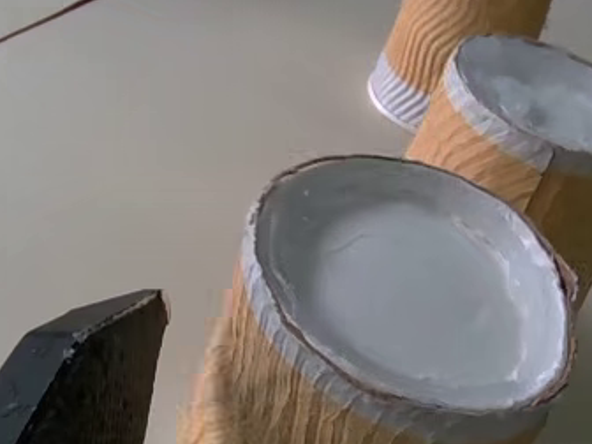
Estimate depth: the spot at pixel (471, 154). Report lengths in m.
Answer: Around 0.155 meters.
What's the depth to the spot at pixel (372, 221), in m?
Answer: It's about 0.116 meters away.
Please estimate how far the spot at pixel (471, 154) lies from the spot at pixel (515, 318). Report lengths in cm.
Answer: Estimated: 5.8 centimeters.
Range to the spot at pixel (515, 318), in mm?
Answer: Approximately 106 millimeters.
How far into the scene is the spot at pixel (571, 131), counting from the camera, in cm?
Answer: Estimated at 15.9 centimeters.
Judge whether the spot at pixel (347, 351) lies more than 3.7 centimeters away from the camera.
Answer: Yes
